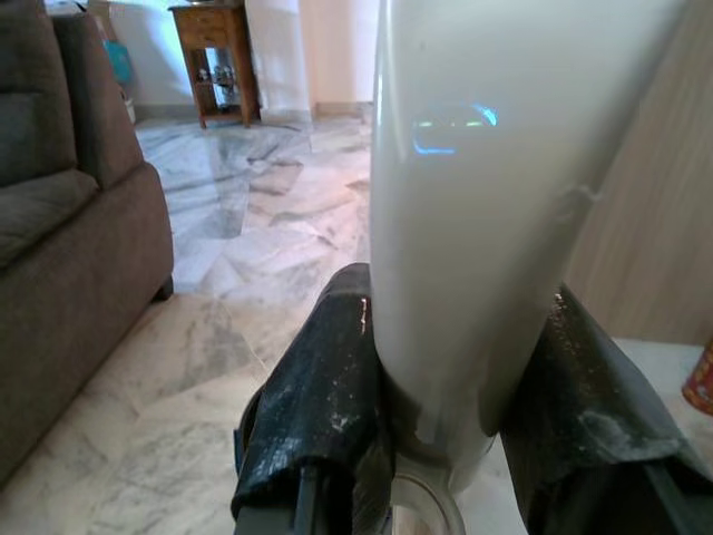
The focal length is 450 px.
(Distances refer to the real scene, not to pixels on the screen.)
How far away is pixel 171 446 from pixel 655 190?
4.096 ft

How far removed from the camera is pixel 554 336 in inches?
2.41

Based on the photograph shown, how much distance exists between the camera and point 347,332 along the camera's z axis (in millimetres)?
60

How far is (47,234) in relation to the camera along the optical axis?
96.2cm

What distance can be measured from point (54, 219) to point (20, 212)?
5.9 cm

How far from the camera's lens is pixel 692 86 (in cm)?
89.3

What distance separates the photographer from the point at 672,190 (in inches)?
38.91

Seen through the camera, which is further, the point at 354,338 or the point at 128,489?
the point at 128,489

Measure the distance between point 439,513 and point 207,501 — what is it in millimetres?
1061

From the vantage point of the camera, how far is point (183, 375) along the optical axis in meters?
1.251

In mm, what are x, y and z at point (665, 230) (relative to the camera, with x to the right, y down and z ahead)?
(710, -72, 1039)

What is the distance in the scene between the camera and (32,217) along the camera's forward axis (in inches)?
36.64

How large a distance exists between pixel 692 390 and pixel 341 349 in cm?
129.2

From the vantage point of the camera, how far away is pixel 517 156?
0.194ft

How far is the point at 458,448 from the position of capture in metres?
0.069

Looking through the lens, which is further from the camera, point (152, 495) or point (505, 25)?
point (152, 495)

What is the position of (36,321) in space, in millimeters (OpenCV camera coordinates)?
(-660, 123, 938)

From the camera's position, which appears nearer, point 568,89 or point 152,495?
point 568,89

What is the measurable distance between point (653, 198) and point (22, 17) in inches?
54.74

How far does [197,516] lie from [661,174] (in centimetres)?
121.8

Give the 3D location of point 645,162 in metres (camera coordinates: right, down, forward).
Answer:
(0.619, -0.213, 0.968)
